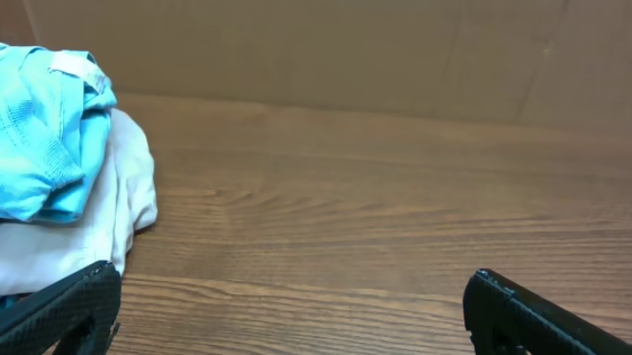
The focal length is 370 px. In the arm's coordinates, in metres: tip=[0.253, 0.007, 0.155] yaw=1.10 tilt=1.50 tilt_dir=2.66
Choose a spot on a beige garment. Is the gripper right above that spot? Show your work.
Beige garment: pixel (71, 236)
Spot straight below the gripper: below the image
Error right in the image ≈ -0.154 m
Error up in the image ≈ 0.135 m
Image right, in the arm's axes = (cos(yaw), sin(yaw)) = (cos(1.10), sin(1.10)) = (0.454, 0.891)
Image up, in the arm's axes = (-sin(yaw), cos(yaw)) = (-0.891, 0.454)
Move = error right × image right + error up × image up = -0.154 × (0.454, 0.891) + 0.135 × (-0.891, 0.454) = (-0.190, -0.076) m
New position = tip + move = (0.253, 0.007) + (-0.190, -0.076) = (0.063, -0.069) m
Distance to move = √((-0.190)² + (-0.076)²) = 0.205 m
Lined up (within 0.02 m)? 0.205 ≥ 0.02, so no
